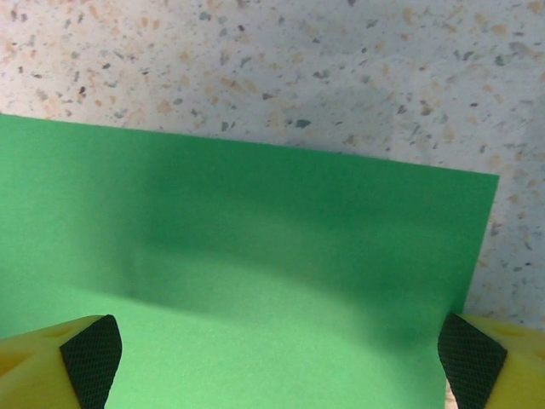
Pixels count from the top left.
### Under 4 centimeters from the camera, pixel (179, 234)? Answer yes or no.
no

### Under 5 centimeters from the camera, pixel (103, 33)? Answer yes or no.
no

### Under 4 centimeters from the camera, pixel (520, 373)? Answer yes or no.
no

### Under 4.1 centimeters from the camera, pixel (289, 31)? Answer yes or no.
no

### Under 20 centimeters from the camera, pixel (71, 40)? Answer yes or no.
yes

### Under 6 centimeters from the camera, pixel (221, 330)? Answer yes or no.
no

